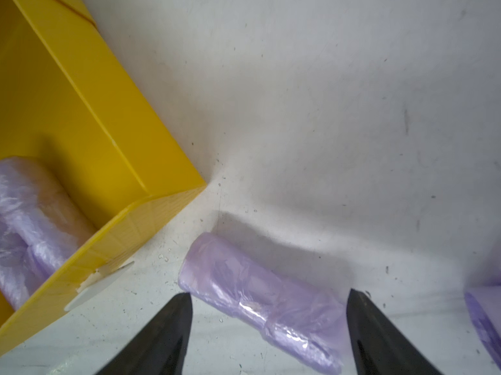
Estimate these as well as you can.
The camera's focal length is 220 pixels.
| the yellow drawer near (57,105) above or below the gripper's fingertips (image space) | above |
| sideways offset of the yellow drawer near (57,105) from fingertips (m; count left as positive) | 0.176 |
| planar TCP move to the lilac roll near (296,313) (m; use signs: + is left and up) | -0.014, -0.024 |
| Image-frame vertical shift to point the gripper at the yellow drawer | up |
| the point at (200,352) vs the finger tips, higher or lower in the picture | lower |
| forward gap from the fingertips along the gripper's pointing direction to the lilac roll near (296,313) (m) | 0.012 |
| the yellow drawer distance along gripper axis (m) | 0.122 |
